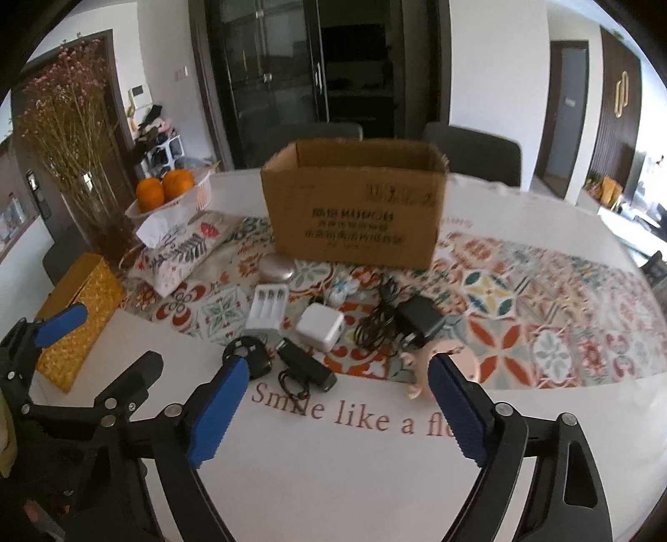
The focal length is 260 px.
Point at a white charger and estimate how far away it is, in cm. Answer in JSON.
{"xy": [320, 326], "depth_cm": 28.0}
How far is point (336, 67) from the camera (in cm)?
199.3
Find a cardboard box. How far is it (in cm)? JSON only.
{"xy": [341, 200], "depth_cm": 30.1}
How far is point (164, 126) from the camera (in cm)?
133.4
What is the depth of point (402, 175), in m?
0.259
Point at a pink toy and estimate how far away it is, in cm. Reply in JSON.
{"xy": [464, 360], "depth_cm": 22.9}
